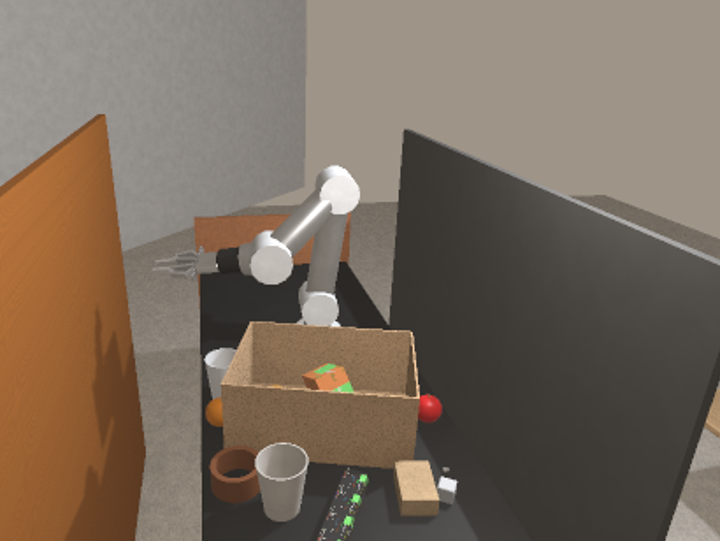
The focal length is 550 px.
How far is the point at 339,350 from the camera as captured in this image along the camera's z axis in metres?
1.297

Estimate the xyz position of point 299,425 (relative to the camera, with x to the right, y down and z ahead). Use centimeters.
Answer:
(-12.1, 30.8, 107.0)

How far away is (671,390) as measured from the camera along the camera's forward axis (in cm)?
91.3

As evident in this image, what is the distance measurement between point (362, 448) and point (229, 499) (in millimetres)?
268

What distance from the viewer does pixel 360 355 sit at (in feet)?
4.267

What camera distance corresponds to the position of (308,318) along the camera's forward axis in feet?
4.857

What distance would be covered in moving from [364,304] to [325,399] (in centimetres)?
75.3

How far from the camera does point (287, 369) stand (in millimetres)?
1323

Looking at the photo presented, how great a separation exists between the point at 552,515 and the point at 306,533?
61.9 centimetres

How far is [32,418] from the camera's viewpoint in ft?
2.929

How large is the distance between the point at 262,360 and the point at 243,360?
0.376ft

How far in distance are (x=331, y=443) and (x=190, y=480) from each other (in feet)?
4.208

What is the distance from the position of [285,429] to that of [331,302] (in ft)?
1.521

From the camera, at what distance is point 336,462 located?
3.611 feet

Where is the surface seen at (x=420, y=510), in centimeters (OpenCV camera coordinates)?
(10.6, 43.2, 98.9)

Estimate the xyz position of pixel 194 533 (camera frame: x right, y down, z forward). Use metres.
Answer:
(-0.580, 0.919, 1.887)

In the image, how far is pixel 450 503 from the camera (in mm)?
1022

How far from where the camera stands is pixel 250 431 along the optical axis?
108.0 cm
